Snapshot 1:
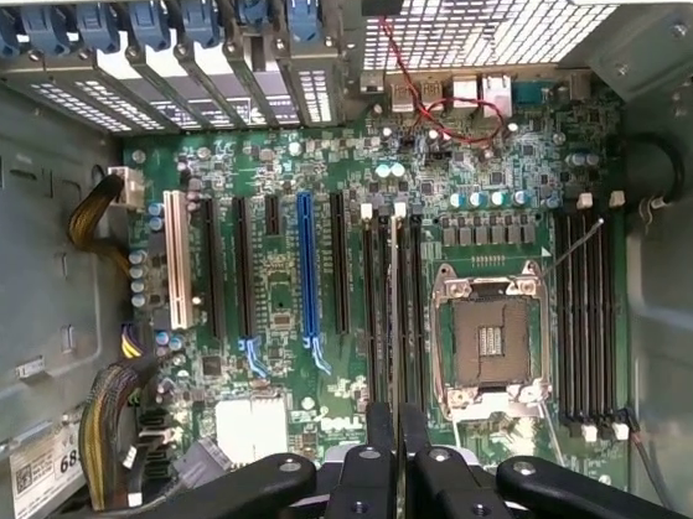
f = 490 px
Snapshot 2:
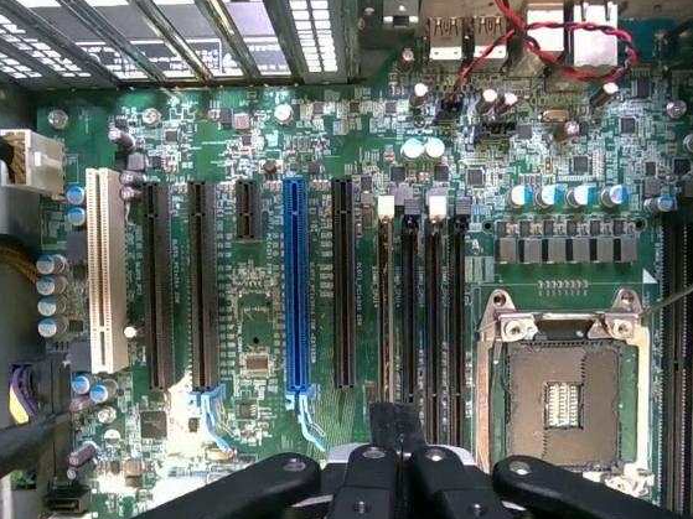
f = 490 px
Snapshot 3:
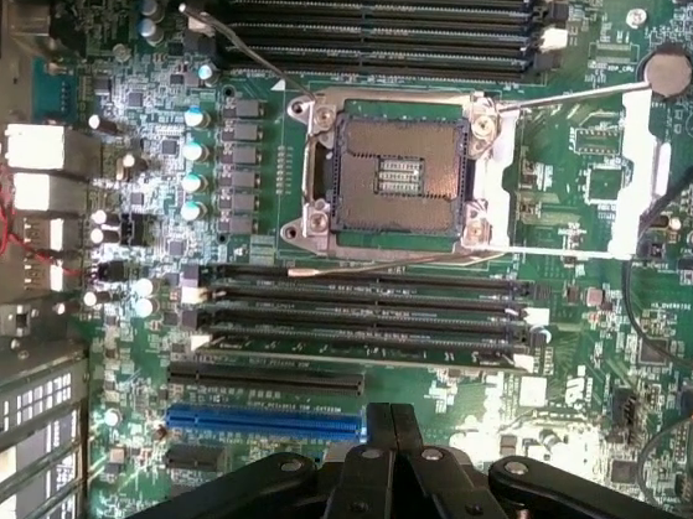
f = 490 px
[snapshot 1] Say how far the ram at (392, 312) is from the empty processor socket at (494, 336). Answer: ~69 mm
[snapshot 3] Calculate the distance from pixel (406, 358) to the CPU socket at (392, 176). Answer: 82 mm
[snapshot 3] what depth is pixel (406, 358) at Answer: Its depth is about 217 mm.
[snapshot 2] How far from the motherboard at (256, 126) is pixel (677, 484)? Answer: The distance is about 244 mm.
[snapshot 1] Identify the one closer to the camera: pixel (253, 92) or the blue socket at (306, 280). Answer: Pixel (253, 92), it seems.
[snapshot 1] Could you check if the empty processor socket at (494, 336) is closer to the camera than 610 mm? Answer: Yep
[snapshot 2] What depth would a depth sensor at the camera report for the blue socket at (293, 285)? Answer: 208 mm, roughly.
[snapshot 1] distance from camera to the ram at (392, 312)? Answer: Depth: 306 mm.
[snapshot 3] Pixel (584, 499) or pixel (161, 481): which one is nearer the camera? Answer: Pretty sure it's pixel (584, 499).
